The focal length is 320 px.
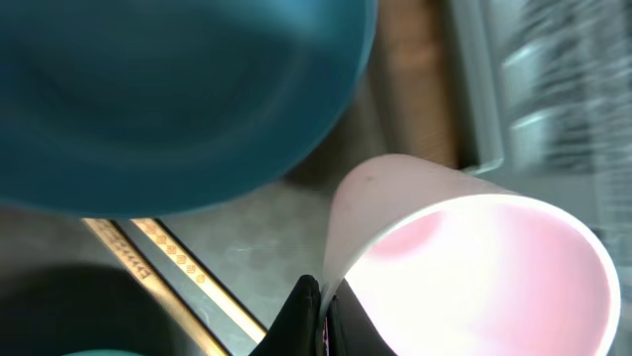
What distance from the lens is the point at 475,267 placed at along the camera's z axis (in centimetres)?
12.3

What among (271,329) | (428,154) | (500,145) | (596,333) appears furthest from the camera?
(428,154)

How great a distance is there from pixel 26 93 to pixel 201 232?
3.84 inches

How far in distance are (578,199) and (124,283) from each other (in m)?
0.253

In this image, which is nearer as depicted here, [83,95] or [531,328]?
[531,328]

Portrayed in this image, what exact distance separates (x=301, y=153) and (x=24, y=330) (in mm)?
147

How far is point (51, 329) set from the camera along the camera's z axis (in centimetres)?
14.6

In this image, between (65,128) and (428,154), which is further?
(428,154)

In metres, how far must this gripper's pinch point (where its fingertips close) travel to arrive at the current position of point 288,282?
0.109

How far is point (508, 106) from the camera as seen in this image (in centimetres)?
20.5

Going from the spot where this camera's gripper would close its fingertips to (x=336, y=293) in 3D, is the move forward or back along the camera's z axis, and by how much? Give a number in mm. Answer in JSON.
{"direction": "back", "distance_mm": 20}

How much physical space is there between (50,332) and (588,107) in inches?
11.47

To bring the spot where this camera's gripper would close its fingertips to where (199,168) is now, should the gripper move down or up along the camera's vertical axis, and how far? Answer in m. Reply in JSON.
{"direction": "up", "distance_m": 0.038}

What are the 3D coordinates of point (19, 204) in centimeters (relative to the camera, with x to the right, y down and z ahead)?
(-9.6, 0.8, 10.2)

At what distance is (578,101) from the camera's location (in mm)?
175

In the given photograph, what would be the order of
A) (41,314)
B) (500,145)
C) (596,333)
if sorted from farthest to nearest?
(500,145)
(41,314)
(596,333)

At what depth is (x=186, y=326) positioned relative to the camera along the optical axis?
17.0 centimetres

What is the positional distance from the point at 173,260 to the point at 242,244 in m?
0.037

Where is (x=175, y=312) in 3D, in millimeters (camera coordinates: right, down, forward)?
(-75, 70, 167)

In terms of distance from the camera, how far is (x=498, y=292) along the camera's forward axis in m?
0.115

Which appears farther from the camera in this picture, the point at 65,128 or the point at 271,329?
the point at 65,128

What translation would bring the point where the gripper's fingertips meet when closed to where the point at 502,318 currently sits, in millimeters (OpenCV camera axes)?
(65, 15, 16)

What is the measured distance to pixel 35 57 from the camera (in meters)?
0.140

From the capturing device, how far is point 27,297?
0.142m

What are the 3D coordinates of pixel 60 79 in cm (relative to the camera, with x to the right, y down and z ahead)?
(-11.7, -4.5, 14.4)

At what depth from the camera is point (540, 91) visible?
7.50 inches

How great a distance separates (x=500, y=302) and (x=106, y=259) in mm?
173
